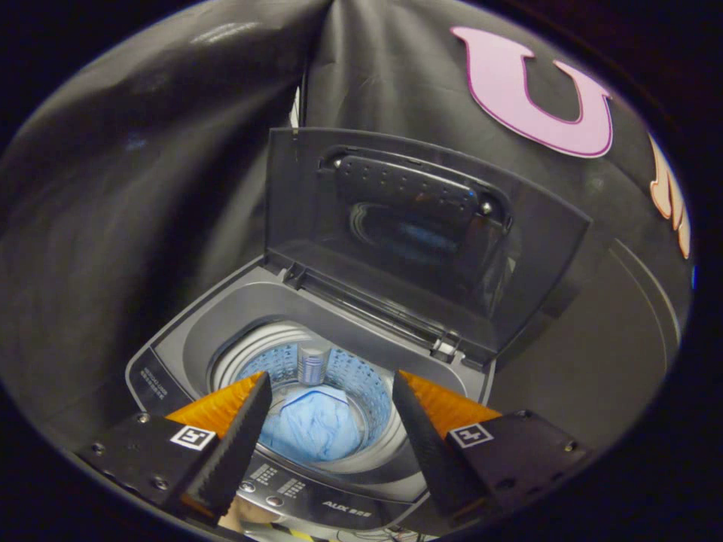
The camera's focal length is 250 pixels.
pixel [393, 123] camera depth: 345 mm
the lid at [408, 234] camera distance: 232 mm
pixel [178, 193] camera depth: 266 mm
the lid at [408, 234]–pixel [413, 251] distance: 23 mm
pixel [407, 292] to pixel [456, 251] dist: 85 mm
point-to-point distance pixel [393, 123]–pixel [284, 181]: 238 mm
